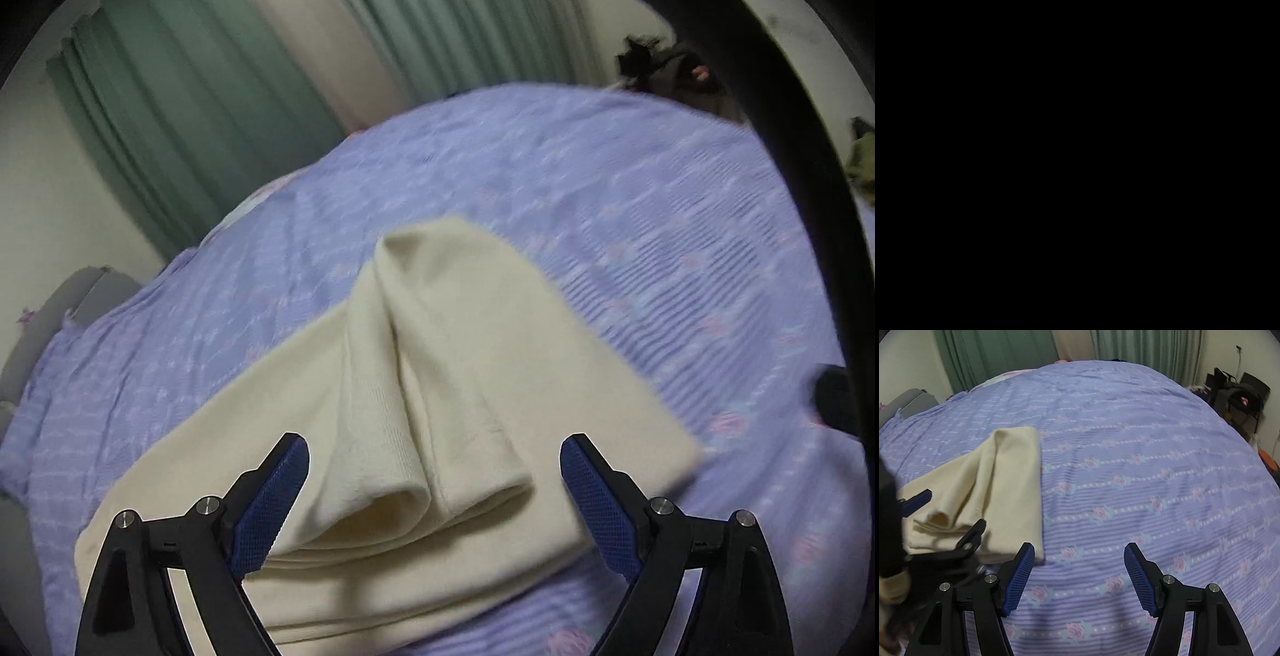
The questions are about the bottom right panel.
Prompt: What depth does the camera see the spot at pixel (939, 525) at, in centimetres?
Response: I'd estimate 15.4 centimetres.

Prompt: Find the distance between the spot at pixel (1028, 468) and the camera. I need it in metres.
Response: Approximately 0.245 metres.

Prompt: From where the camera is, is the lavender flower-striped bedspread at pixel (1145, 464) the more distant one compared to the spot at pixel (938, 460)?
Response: No

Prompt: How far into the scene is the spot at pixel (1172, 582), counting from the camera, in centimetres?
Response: It's 6.8 centimetres away.

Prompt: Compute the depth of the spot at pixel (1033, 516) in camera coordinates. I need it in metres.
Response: It's roughly 0.204 metres from the lens.

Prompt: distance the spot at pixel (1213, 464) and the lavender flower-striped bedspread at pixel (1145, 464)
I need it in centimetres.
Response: Estimated: 17.2 centimetres.

